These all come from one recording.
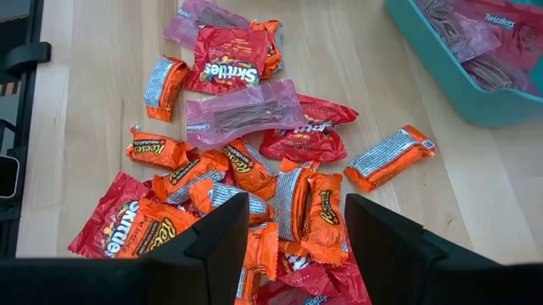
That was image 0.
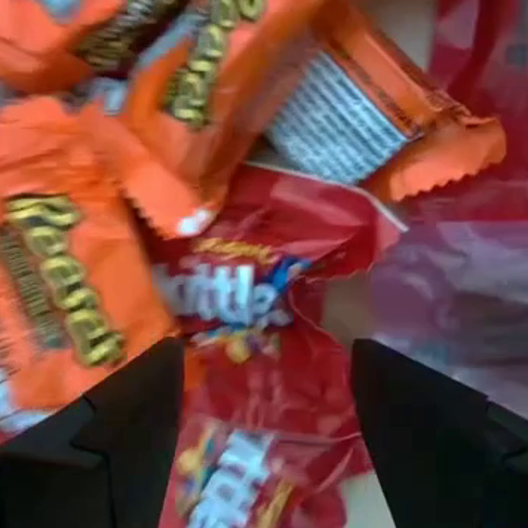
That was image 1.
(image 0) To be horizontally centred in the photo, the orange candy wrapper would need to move left.
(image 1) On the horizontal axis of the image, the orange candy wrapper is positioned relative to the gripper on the left.
